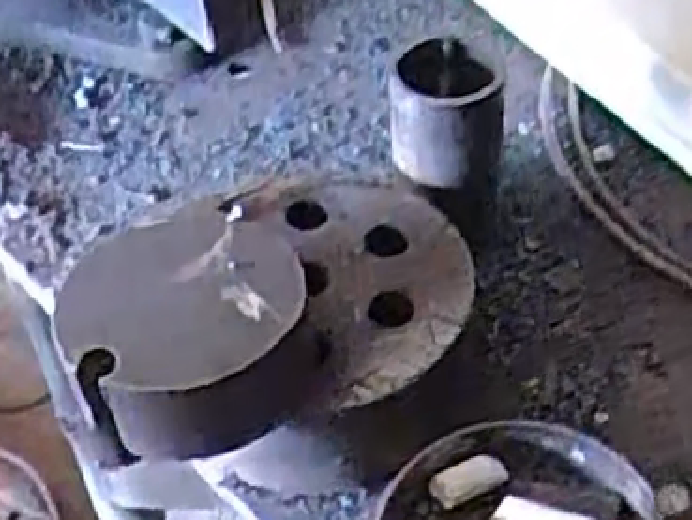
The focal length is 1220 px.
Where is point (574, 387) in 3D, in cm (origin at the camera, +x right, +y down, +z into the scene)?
(8.0, 4.4, 42.1)

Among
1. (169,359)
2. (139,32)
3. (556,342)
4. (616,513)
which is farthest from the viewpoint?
(139,32)

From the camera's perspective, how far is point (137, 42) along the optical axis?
1.796ft

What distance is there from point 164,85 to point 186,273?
20.2cm

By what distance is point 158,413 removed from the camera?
352mm

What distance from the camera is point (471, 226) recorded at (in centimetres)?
45.6

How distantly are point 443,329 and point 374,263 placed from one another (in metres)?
0.035

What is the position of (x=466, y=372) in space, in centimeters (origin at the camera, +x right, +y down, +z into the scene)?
(4.2, 3.9, 42.3)

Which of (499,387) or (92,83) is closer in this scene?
(499,387)

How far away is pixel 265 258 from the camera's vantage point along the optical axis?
364 millimetres

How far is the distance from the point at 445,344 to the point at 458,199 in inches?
2.97

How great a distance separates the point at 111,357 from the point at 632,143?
0.250 m

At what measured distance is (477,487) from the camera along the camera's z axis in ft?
1.291

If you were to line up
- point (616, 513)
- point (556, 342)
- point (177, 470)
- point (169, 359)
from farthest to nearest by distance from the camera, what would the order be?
point (177, 470) → point (556, 342) → point (616, 513) → point (169, 359)

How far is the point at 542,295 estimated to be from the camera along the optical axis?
0.451 m

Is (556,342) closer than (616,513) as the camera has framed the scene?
No

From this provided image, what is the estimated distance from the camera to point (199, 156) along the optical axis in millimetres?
518

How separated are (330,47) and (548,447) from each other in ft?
0.794

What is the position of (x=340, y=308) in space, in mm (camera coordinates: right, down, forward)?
(-2, 16, 394)

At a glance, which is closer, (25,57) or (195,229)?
(195,229)

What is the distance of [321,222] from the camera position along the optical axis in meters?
0.422

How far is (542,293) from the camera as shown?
45.2 cm

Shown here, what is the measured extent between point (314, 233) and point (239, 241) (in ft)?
0.168
